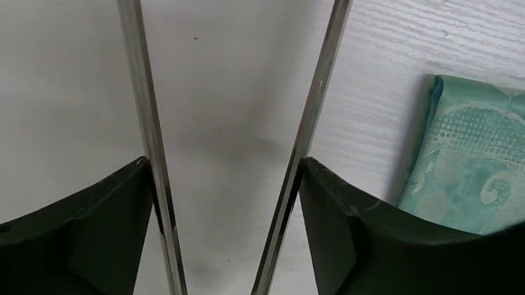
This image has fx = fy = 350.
depth of the green placemat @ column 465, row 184
Somewhere near 6.2 inches.
What lateral offset do the fingertips have to make up to be aligned with the green placemat?
Something like 4.2 inches to the right.
